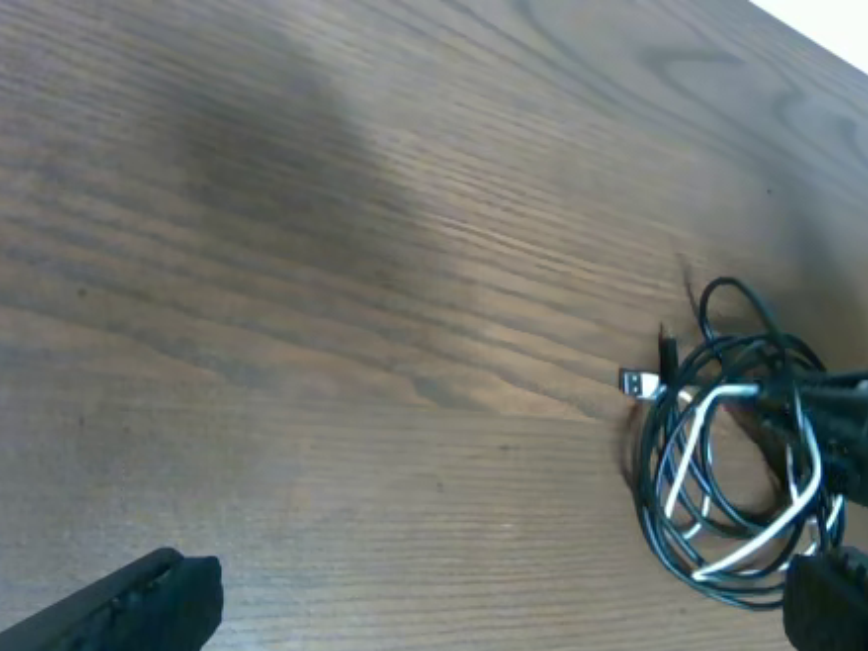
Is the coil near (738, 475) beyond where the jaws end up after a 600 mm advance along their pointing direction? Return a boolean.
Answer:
false
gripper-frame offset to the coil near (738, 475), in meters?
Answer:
Move the gripper 0.142 m right, 0.163 m down and 0.247 m forward.
